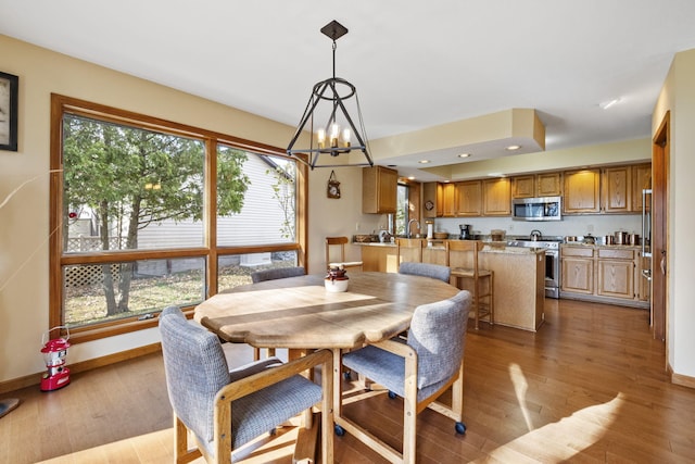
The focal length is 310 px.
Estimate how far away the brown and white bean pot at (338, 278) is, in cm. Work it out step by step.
Edges: (336, 266), (336, 292)
Actual span ≈ 17.6 cm
Apparent span = 292 - 266 = 26 px
Distance from the camera = focal length * actual span / apparent span = 310 * 17.6 / 26 = 209.8 cm
